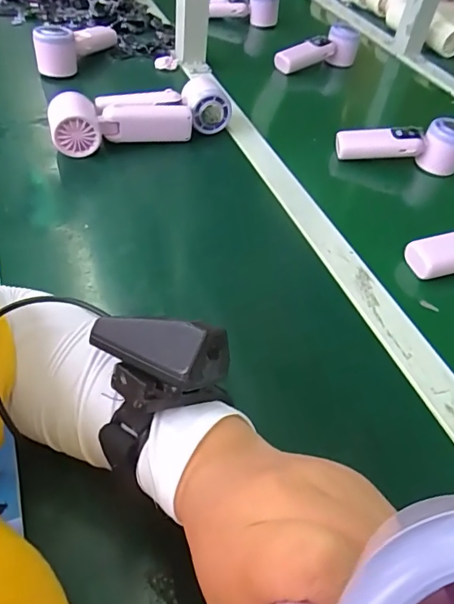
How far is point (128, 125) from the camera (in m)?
0.536
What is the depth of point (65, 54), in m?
0.686
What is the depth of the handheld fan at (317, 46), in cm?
79.5
